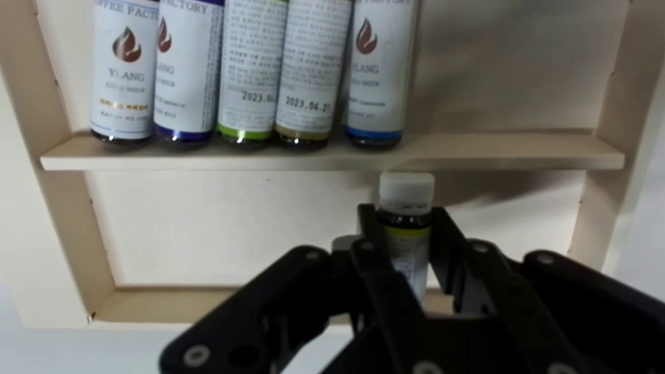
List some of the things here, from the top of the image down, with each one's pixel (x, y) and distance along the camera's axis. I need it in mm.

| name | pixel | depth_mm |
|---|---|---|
| white labeled bottle | [317, 30] | 140 |
| white labeled bottle | [254, 32] | 141 |
| white labeled bottle | [384, 32] | 138 |
| white labeled bottle | [125, 38] | 143 |
| white labeled bottle | [189, 45] | 144 |
| wooden shelf | [474, 151] | 159 |
| white labeled bottle | [404, 211] | 154 |
| wooden shelf | [166, 309] | 202 |

